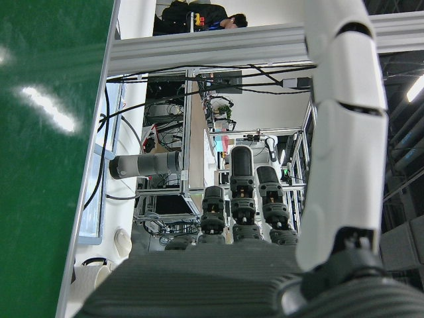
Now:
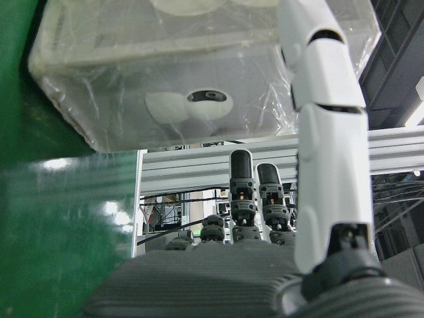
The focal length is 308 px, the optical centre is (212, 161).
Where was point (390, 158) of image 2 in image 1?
hidden
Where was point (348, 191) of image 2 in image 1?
moved
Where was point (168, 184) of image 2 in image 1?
[145, 64]
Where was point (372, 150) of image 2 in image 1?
hidden
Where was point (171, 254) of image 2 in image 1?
on the gripper
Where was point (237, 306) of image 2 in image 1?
on the gripper
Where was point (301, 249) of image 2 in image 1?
on the gripper
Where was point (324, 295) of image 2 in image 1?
on the gripper
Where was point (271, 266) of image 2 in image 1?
on the gripper
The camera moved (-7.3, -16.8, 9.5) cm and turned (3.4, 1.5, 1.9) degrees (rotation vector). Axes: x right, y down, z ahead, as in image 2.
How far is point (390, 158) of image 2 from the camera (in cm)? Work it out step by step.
Match in image 1: hidden, so can't triangulate
Depth ~ 43.7 cm
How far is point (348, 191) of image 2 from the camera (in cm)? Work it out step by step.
Match in image 1: it moved, so can't triangulate
Depth ~ 7.9 cm
